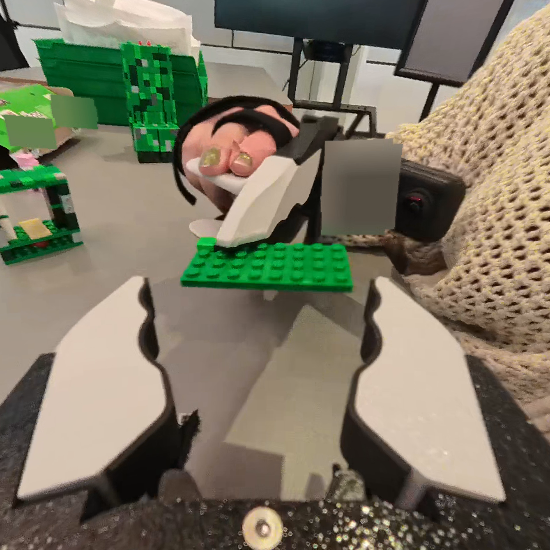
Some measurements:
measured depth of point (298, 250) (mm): 142
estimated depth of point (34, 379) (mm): 74
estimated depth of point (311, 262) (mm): 135
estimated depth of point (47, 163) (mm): 470
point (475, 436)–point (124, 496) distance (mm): 71
